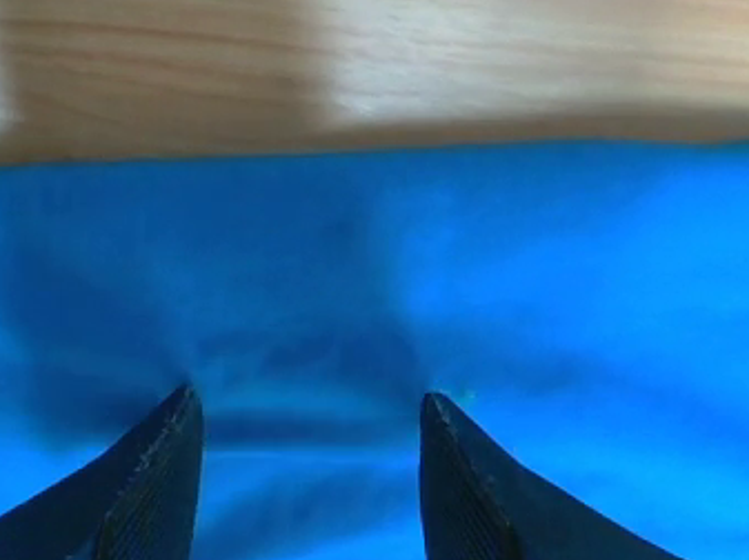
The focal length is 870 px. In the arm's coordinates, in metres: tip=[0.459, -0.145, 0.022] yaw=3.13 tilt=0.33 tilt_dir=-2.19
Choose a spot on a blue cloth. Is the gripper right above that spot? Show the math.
Blue cloth: pixel (741, 345)
Where the gripper would land: (303, 398)
Gap right in the picture ~ 0.086 m
Gap up in the picture ~ 0.000 m
Picture right, in the arm's axes = (cos(yaw), sin(yaw)) = (cos(3.13), sin(3.13)) = (-1.000, 0.012)
Picture up, in the arm's axes = (-sin(yaw), cos(yaw)) = (-0.012, -1.000)
Move = gap right * picture right + gap up * picture up = 0.086 * (-1.000, 0.012) + 0.000 * (-0.012, -1.000) = (-0.086, 0.001) m
Goal = tip + move = (0.459, -0.145) + (-0.086, 0.001) = (0.373, -0.144) m
Distance to move = sqrt((-0.086)**2 + 0.001**2) = 0.086 m
Lined up (within 0.02 m)? 0.086 >= 0.02, so no
